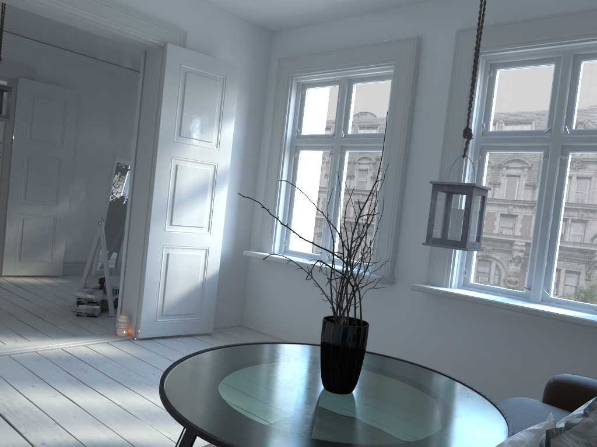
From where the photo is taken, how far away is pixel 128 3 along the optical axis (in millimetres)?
3794

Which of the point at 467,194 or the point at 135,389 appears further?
the point at 135,389

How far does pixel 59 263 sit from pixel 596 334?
19.3 feet

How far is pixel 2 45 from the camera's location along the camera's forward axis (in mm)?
5901

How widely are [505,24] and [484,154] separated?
0.84 metres

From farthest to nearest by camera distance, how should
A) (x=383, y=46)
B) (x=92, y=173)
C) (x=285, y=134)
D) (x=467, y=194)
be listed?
(x=92, y=173) > (x=285, y=134) > (x=383, y=46) > (x=467, y=194)

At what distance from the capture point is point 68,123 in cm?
639

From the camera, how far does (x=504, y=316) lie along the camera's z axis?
11.0ft

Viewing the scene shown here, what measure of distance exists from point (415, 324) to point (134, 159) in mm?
2599

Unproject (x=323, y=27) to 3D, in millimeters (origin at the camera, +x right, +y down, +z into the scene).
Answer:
(219, -1780, 4462)

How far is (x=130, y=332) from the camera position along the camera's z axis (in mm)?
4198

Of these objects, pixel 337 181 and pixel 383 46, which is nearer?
pixel 383 46

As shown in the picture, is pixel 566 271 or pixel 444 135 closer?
pixel 566 271

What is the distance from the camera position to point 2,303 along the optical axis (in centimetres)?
483

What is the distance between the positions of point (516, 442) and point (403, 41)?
10.9 ft

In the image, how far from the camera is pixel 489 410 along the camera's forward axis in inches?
76.7

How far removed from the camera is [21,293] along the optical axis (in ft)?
17.6

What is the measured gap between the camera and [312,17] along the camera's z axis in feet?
14.4

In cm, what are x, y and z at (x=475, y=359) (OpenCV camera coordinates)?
(119, 85, 347)

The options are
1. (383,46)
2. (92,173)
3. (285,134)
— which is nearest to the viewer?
(383,46)

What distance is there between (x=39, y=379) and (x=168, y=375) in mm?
1577

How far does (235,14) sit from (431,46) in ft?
5.85

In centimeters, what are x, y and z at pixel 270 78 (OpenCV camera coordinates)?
(-27, -146, 487)
